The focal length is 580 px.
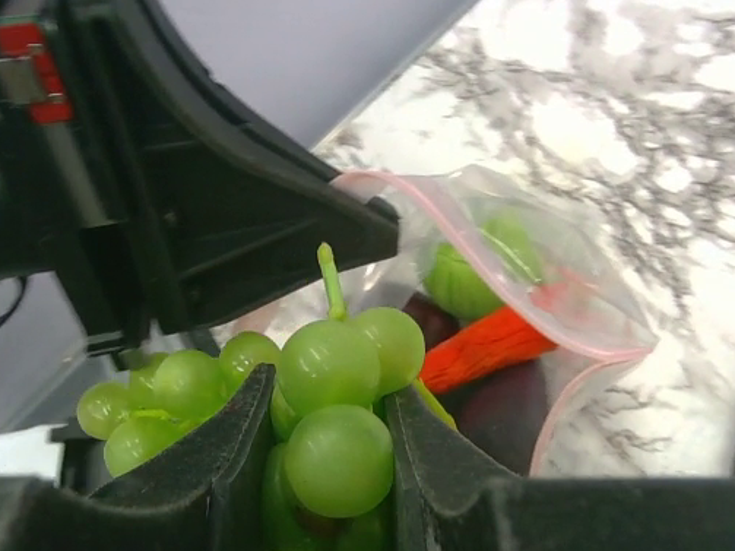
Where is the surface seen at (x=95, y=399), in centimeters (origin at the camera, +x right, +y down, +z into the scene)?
(-7.7, 3.5, 15.8)

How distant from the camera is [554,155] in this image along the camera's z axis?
47.0 cm

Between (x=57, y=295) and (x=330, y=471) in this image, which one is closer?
(x=330, y=471)

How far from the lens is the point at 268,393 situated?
0.119 m

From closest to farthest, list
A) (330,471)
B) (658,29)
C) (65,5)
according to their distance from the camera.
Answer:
(330,471) → (65,5) → (658,29)

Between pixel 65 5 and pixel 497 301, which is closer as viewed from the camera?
pixel 65 5

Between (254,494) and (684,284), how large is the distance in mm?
366

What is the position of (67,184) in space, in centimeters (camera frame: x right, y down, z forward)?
(-7.0, -2.1, 13.4)

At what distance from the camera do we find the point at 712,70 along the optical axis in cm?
44.2

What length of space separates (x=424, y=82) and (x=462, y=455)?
1.774 ft

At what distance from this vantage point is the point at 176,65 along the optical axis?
153 mm

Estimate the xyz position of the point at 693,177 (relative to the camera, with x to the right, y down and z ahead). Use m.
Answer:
(0.230, -0.069, 0.409)

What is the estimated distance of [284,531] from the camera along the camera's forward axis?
0.340ft

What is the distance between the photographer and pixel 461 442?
0.092 meters

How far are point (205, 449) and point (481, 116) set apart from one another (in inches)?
19.07

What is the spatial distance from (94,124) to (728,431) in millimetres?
358

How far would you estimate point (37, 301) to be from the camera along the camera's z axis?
1.936 feet

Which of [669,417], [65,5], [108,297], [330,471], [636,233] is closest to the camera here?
[330,471]

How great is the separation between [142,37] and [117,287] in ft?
0.225

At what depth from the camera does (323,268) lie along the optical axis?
0.548 feet

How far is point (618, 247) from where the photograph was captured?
409mm

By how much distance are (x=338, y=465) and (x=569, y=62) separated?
0.501 metres

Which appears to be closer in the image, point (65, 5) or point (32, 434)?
point (65, 5)
